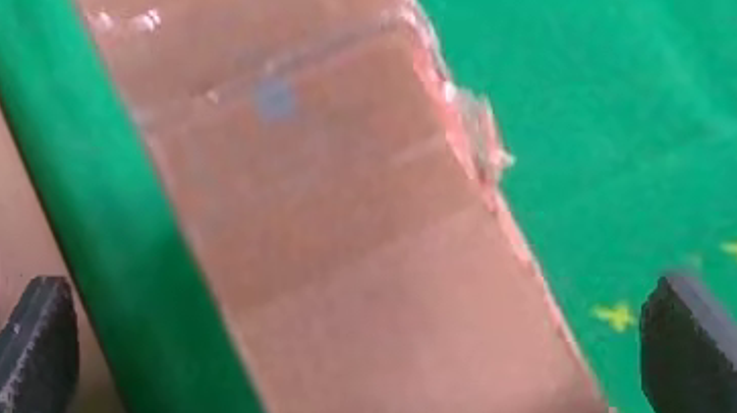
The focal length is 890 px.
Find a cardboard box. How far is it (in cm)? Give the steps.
Pixel: (326, 153)
Edges: (243, 358), (517, 233)
Span in the image = sqrt((517 - 243)^2 + (358 - 233)^2) = 301 px
Physical span ≈ 4.9 cm
Distance = focal length * physical span / span in the image = 890 * 4.9 / 301 = 14.5 cm
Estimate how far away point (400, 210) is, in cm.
14.5
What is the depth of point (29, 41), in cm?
37.9
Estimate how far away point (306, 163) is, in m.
0.145
